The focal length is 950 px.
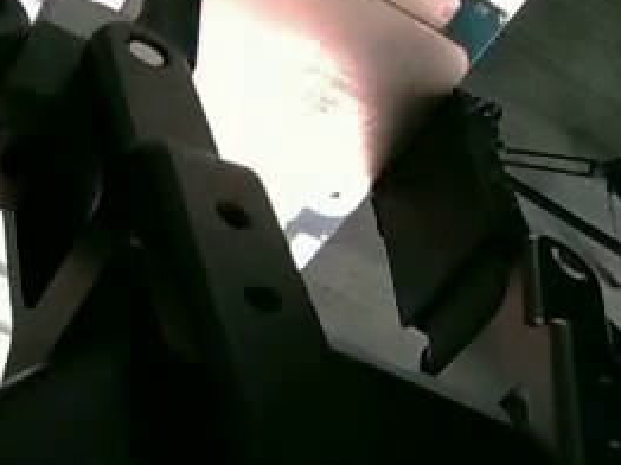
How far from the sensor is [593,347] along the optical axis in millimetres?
103

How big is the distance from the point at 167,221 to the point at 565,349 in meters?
0.04

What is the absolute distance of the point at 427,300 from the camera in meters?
0.14

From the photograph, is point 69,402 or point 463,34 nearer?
point 69,402

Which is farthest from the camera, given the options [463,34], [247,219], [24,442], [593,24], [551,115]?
[551,115]

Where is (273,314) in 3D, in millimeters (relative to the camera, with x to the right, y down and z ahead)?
(-3, 7, 78)

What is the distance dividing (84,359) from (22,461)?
0.01 metres

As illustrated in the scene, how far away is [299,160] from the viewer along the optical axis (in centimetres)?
15.3

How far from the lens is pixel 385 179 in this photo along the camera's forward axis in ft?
0.51

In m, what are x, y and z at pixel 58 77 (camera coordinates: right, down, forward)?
(-0.029, -0.018, 0.104)

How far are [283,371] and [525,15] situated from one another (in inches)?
54.07

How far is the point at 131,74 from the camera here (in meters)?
0.10

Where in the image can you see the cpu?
(314,74)

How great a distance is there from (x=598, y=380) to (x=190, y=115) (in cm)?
4.9

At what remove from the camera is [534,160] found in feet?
4.68

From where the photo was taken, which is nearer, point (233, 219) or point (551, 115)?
point (233, 219)

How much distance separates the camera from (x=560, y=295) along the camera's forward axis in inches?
4.49

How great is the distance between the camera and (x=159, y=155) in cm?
8.8
